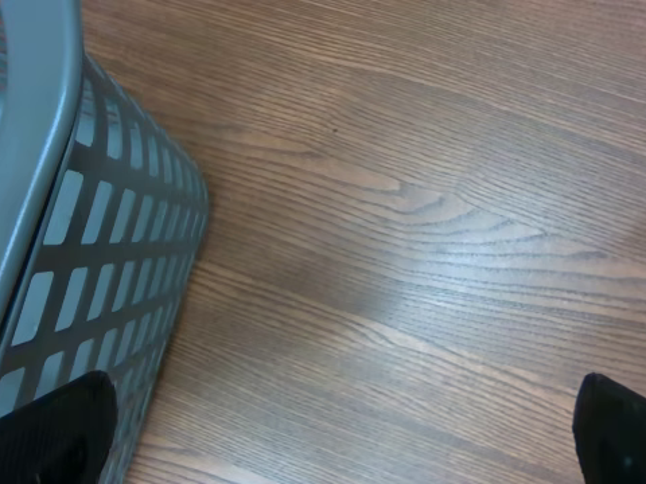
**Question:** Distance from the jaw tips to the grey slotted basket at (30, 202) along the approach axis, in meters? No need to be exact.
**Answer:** 0.05 meters

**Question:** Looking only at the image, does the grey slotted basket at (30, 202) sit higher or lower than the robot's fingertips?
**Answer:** higher

